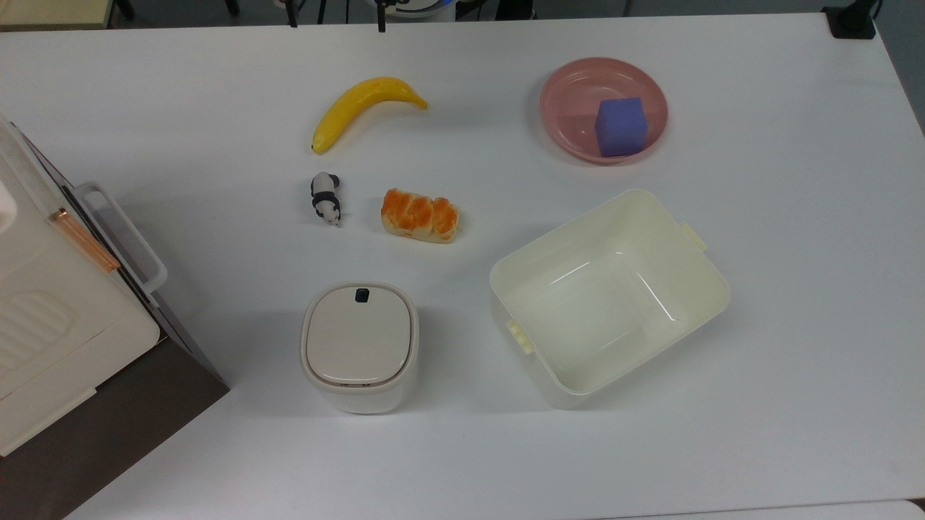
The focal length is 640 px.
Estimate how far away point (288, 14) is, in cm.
66.1
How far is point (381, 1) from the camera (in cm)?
64.3
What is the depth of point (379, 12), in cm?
65.9
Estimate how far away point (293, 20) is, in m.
0.67
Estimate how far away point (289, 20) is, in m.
0.67
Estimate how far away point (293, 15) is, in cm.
66.7
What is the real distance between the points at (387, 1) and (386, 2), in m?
0.002
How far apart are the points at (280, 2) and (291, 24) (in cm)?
2.7
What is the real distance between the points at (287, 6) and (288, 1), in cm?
0.6
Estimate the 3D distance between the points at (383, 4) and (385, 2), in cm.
0.4
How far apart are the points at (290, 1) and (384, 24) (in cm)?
9.6
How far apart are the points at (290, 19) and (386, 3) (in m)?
0.10
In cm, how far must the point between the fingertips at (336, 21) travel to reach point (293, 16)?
4.4
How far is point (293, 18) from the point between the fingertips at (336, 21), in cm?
4.4
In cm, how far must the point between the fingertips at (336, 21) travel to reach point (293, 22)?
4.4
